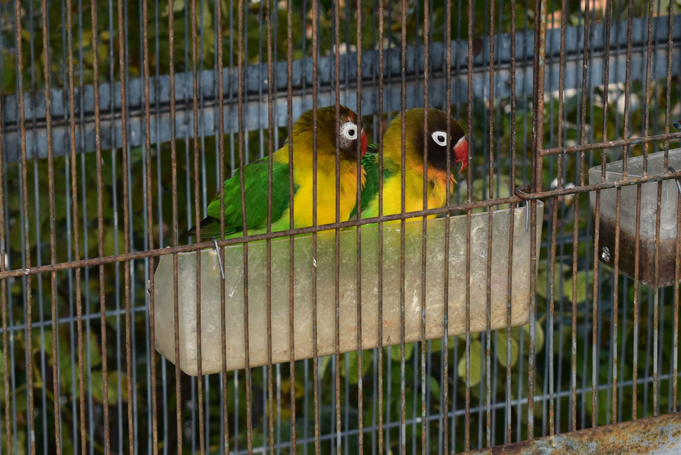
**Question:** How far is pixel (608,234) from the white plastic container located at (345,291)?
**Answer:** 16.9 centimetres.

**Question:** I'm trying to figure out if the white plastic container located at (345,291) or the green lovebird located at (301,179) is closer to the camera. Which?
**Answer:** The white plastic container.

**Question:** Straight-line distance, pixel (455,246) to the green lovebird located at (301,179)?
**Answer:** 17.5 centimetres.

